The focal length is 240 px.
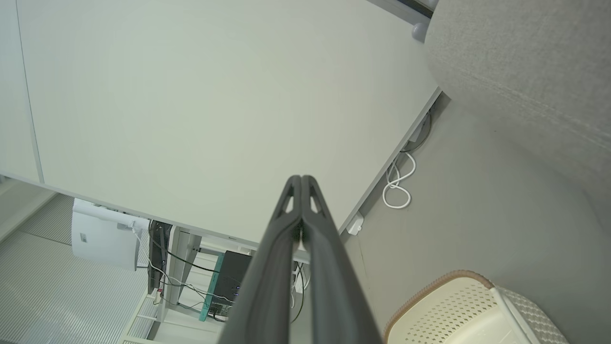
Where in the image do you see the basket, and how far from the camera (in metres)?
[458,310], 0.445 metres

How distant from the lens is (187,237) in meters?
1.054

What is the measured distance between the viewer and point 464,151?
0.632m

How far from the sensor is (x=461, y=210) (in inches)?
23.13

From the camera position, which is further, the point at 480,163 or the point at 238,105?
the point at 238,105

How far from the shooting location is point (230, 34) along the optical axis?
0.595 meters

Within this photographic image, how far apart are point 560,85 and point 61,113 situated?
107.7 cm

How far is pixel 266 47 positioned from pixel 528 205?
0.700 meters

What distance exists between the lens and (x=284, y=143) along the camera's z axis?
77.6 cm

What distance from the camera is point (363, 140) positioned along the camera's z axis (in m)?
0.781

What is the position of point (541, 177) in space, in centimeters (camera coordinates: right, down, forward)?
(46.3, 1.2, 44.0)

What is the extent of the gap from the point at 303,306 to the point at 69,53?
1.379m

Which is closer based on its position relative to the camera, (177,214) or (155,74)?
(155,74)

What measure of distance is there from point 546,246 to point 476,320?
18.8cm

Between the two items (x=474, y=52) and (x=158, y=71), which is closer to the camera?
(x=474, y=52)

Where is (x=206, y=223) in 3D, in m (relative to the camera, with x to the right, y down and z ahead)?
(-0.412, 0.214, 0.968)

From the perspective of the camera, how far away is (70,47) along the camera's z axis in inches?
22.80

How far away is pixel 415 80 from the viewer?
0.679 meters
